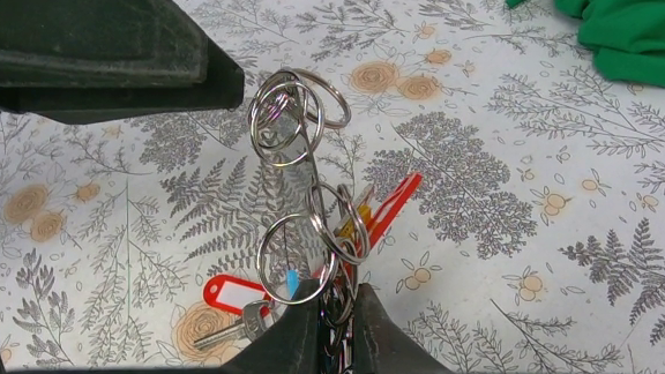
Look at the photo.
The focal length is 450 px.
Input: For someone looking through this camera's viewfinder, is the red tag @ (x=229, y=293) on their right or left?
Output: left
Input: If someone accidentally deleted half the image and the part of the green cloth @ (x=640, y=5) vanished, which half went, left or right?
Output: right
